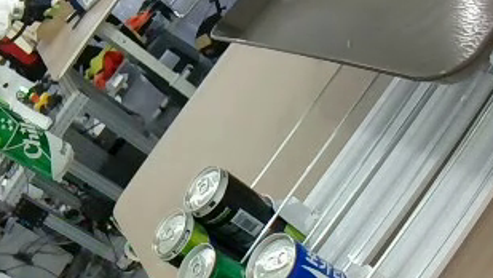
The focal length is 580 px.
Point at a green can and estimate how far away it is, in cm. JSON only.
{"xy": [177, 234], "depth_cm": 57.1}
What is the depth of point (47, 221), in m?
2.815
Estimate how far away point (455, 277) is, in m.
0.481
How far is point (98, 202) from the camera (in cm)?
301.3
